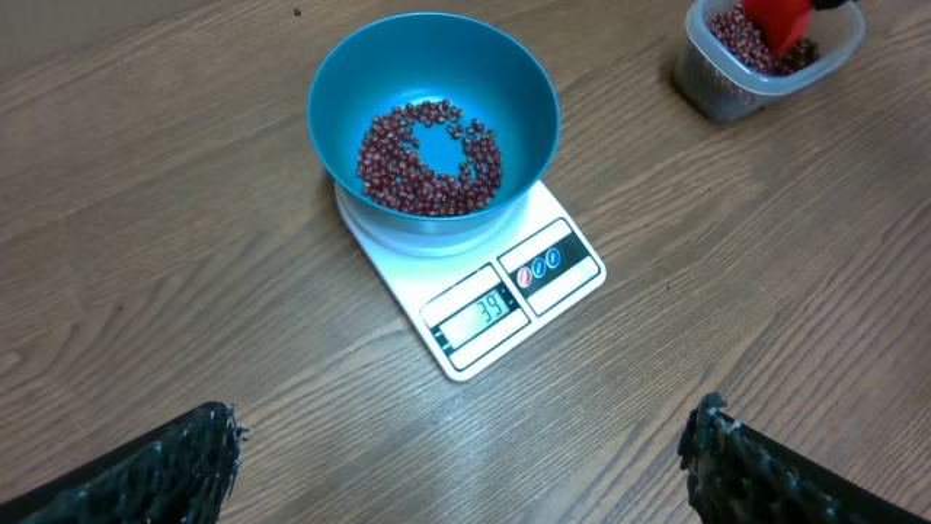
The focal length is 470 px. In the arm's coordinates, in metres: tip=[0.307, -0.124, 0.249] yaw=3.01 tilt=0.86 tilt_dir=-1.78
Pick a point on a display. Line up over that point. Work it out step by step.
Display: at (486, 310)
Spot straight below the gripper: (432, 451)
Error right in the picture: about 0.037 m
Error up in the picture: about 0.098 m
Picture right, in the arm's axes = (cos(yaw), sin(yaw)) = (cos(3.01), sin(3.01)) = (-0.991, 0.131)
Picture up, in the arm's axes = (-sin(yaw), cos(yaw)) = (-0.131, -0.991)
Move = error right * picture right + error up * picture up = 0.037 * (-0.991, 0.131) + 0.098 * (-0.131, -0.991) = (-0.050, -0.092) m
Goal = tip + move = (0.307, -0.124) + (-0.050, -0.092) = (0.257, -0.216) m
Length of the move = sqrt((-0.050)^2 + (-0.092)^2) = 0.105 m
Lined up before moving (within 0.02 m)? 0.105 >= 0.02, so no
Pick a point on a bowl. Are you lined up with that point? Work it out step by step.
Bowl: at (422, 57)
Spot straight below the gripper: (432, 451)
Error right in the picture: about -0.019 m
Error up in the picture: about 0.278 m
Picture right, in the arm's axes = (cos(yaw), sin(yaw)) = (cos(3.01), sin(3.01)) = (-0.991, 0.131)
Picture up, in the arm's axes = (-sin(yaw), cos(yaw)) = (-0.131, -0.991)
Move = error right * picture right + error up * picture up = -0.019 * (-0.991, 0.131) + 0.278 * (-0.131, -0.991) = (-0.018, -0.278) m
Goal = tip + move = (0.307, -0.124) + (-0.018, -0.278) = (0.289, -0.402) m
Length of the move = sqrt((-0.018)^2 + (-0.278)^2) = 0.279 m
Lined up (within 0.02 m)? 0.279 >= 0.02, so no
